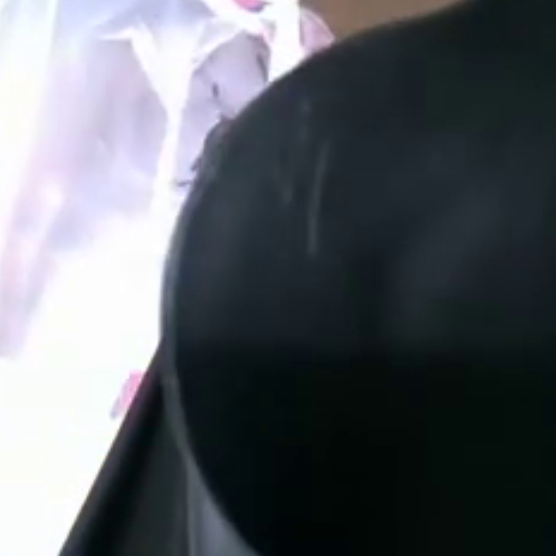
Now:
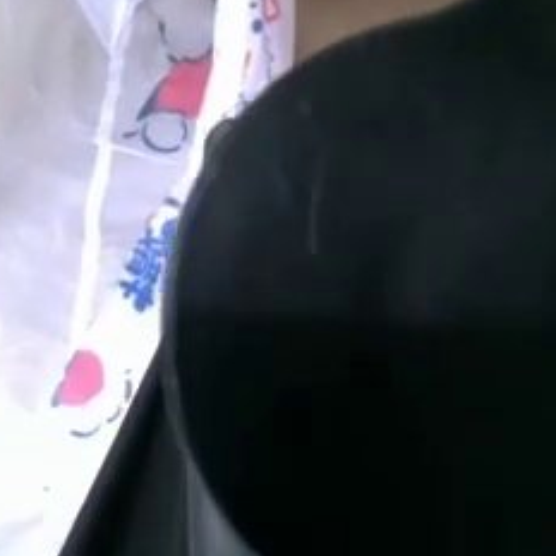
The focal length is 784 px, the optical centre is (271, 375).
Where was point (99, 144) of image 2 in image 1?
[155, 192]
